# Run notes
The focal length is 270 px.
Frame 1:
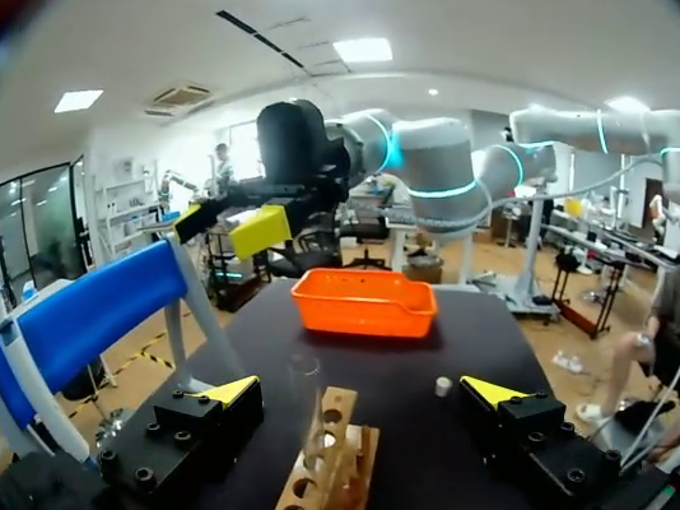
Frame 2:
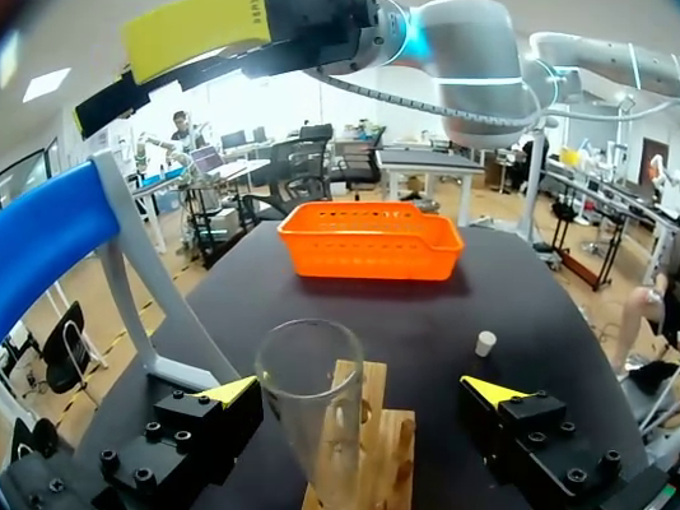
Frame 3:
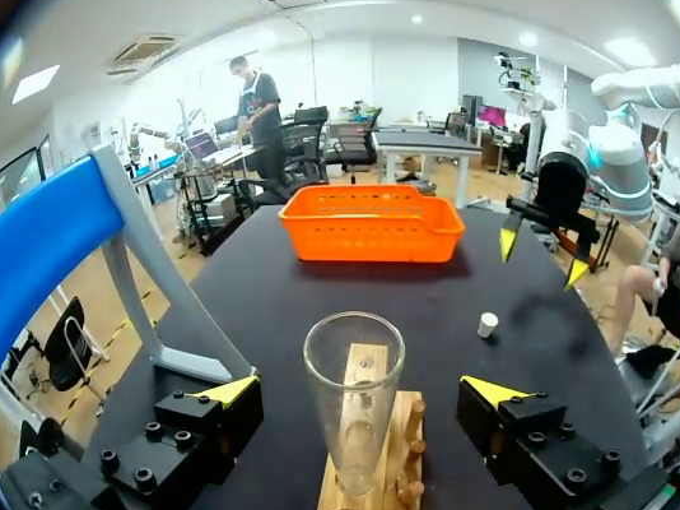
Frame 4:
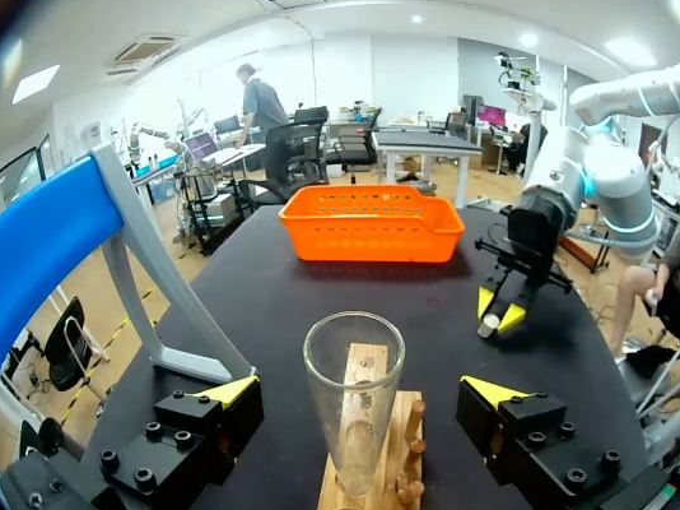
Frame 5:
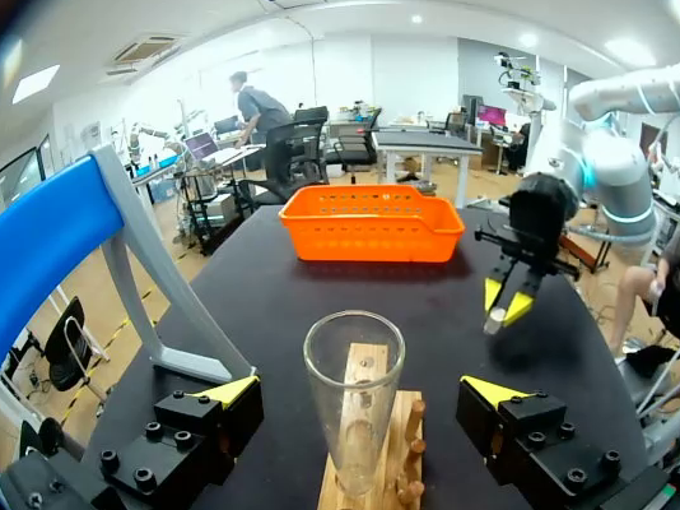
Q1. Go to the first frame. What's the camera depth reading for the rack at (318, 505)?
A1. 0.150 m.

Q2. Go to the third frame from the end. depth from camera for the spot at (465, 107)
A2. 4.093 m.

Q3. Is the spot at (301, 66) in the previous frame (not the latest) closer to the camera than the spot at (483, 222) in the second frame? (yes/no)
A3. No.

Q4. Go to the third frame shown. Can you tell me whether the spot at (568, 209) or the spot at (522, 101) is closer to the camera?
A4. The spot at (568, 209).

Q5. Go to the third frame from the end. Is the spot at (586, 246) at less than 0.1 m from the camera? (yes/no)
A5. No.

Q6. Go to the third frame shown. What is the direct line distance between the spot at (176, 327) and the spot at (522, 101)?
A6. 2.553 m.

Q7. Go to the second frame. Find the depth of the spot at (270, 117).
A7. 4.908 m.

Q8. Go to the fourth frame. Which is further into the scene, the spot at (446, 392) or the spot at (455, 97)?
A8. The spot at (455, 97).

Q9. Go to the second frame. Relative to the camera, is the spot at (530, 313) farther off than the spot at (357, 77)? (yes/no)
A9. No.

